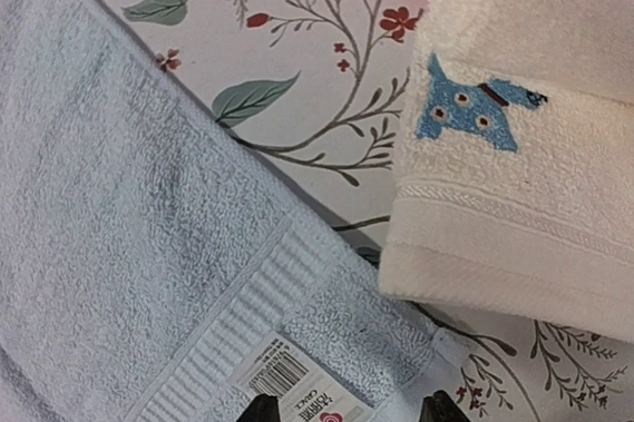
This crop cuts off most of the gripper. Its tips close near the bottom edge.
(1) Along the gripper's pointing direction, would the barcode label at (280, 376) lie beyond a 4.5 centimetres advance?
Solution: No.
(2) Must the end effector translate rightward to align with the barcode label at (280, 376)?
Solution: No.
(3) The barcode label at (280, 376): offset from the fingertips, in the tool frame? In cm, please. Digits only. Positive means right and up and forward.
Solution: (-2.5, -2.3, +3.2)
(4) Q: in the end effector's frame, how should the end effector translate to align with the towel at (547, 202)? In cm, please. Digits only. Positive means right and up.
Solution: (+5.8, +4.8)
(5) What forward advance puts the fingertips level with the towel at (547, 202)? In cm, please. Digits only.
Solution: 3.0
